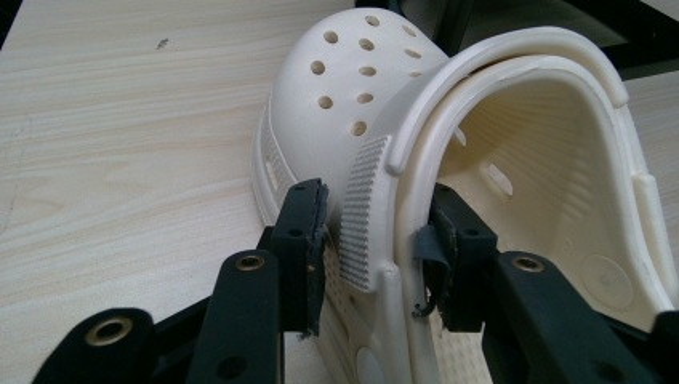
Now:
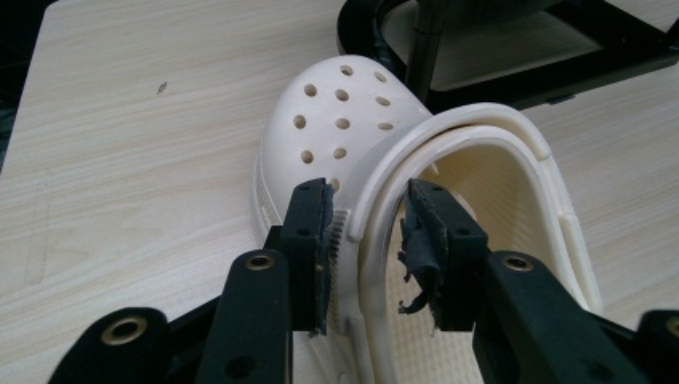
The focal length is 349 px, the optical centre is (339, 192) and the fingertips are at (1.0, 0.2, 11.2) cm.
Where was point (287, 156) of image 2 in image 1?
[302, 101]
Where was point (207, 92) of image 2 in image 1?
[212, 51]
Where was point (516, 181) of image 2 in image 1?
[580, 133]
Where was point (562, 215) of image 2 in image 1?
[637, 175]
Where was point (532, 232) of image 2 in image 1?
[593, 196]
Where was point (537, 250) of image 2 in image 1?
[597, 218]
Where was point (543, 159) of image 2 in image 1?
[619, 106]
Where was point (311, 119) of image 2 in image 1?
[331, 65]
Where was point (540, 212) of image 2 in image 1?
[610, 169]
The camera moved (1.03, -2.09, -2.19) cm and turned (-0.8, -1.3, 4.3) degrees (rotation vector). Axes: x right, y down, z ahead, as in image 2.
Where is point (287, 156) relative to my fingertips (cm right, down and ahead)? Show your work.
Match in image 1: (302, 101)
Lens distortion: small
Without the rotation = (302, 101) rotated by (0.8, 1.3, -4.3) degrees = (303, 99)
Shift in y = 99 − 156 = -57 px
Pixels from centre = 99 − 192 = -93 px
Depth = (focal length × move down − pixels from centre × move ahead) / shift = (349 × (-2.09) − (-93) × (-2.19)) / (-57) = (-729.41 − 203.67) / (-57) = -933.08 / (-57) = 16.4 cm
Right of the camera = (x − centre x) × depth / focal length = (287 − 339) × 16.4 / 349 = -2.4 cm
Down from the camera = (y − centre y) × depth / focal length = (156 − 192) × 16.4 / 349 = -1.7 cm
Offset = (right, down, depth) − fingertips = (-2.4, -1.7, 16.4) − (1.0, 0.2, 11.2) = (-3.4, -1.9, 5.2) cm
Is that point where the fingertips would close? no
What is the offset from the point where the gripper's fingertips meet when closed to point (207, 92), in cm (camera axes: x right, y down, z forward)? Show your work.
Match in image 1: (212, 51)
Lens distortion: small
Without the rotation = (212, 51) rotated by (0.8, 1.3, -4.3) degrees = (210, 56)
Shift in y = 56 − 92 = -36 px
Pixels from centre = 56 − 192 = -136 px
Depth = (focal length × move down − pixels from centre × move ahead) / shift = (349 × (-2.09) − (-136) × (-2.19)) / (-36) = (-729.41 − 297.84) / (-36) = -1027.25 / (-36) = 28.5 cm
Right of the camera = (x − centre x) × depth / focal length = (207 − 339) × 28.5 / 349 = -10.8 cm
Down from the camera = (y − centre y) × depth / focal length = (92 − 192) × 28.5 / 349 = -8.2 cm
Offset = (right, down, depth) − fingertips = (-10.8, -8.2, 28.5) − (1.0, 0.2, 11.2) = (-11.8, -8.4, 17.3) cm
Is that point where the fingertips would close? no
